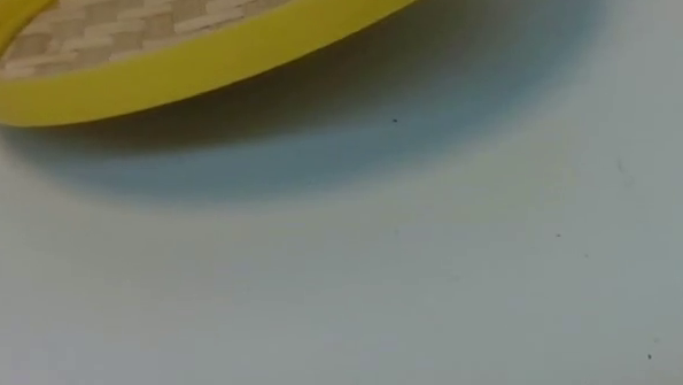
- What is the distance between the camera and the surface at (x=176, y=249)? Answer in inches.
= 14.4
- What is the distance between the camera and the surface at (x=459, y=186)? Answer in inches.
= 14.5
- What is the distance between the camera and the surface at (x=304, y=256)? Answer in inches.
= 13.9
- What is the distance between the camera and the surface at (x=481, y=29)? Answer in inches.
= 17.6
- What is the distance between the camera and the surface at (x=105, y=140)? Answer in inches.
= 16.6
- What is the distance between the camera and the surface at (x=138, y=30)? Answer in inches.
= 17.9
- Along the viewing direction, how far away is the surface at (x=265, y=236)? Answer in inches.
= 14.3
